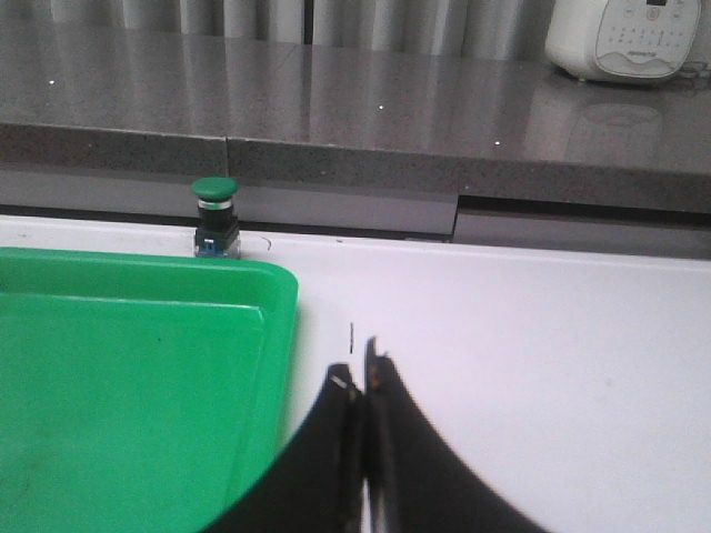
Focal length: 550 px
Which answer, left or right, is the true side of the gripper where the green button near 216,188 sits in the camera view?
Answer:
left
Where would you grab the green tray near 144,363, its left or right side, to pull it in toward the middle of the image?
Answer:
right
